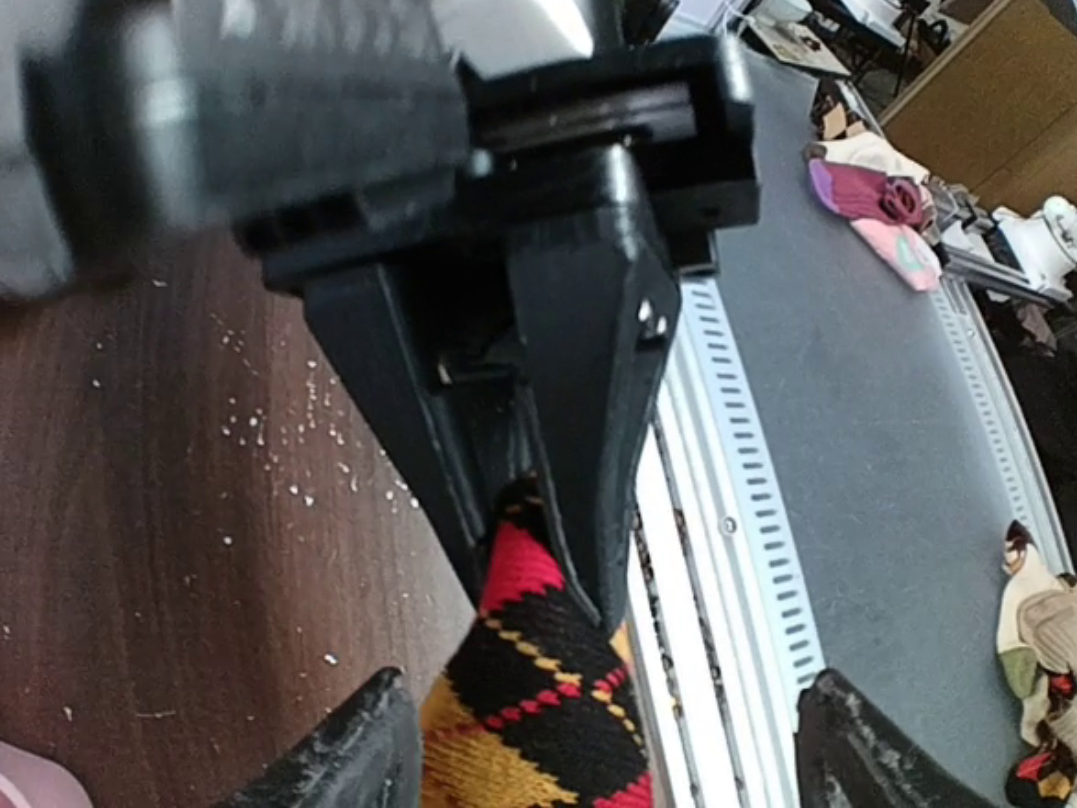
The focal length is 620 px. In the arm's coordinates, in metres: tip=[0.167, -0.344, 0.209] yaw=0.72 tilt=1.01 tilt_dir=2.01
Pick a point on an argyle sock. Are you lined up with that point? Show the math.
Argyle sock: pixel (532, 724)
Where the gripper would land if lowered vertically: (608, 707)
Error right in the picture ~ -0.013 m
Error up in the picture ~ -0.004 m
Picture right, in the arm's axes = (cos(yaw), sin(yaw)) = (cos(0.72), sin(0.72)) = (0.752, 0.659)
Picture up, in the arm's axes = (-sin(yaw), cos(yaw)) = (-0.659, 0.752)
Move = error right * picture right + error up * picture up = -0.013 * (0.752, 0.659) + (-0.004) * (-0.659, 0.752) = (-0.007, -0.012) m
New position = tip + move = (0.167, -0.344) + (-0.007, -0.012) = (0.160, -0.356) m
Distance to move = sqrt((-0.007)**2 + (-0.012)**2) = 0.014 m
Lined up (within 0.02 m)? 0.014 < 0.02, so yes
